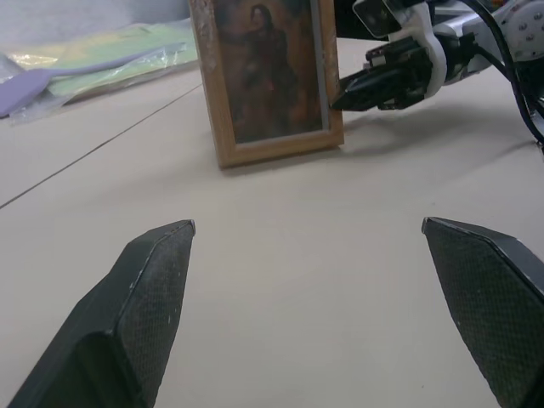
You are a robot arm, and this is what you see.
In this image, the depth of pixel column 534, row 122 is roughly 29.8 cm.
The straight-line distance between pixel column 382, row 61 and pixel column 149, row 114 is 27.3 cm.
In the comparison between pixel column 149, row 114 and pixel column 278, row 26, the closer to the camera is pixel column 278, row 26.
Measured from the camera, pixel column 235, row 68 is 27.6 cm away.
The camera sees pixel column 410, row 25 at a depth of 28.0 cm.
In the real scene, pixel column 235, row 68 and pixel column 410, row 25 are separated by 15.3 cm, point to point.
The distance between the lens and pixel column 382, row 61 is 28.5 cm.
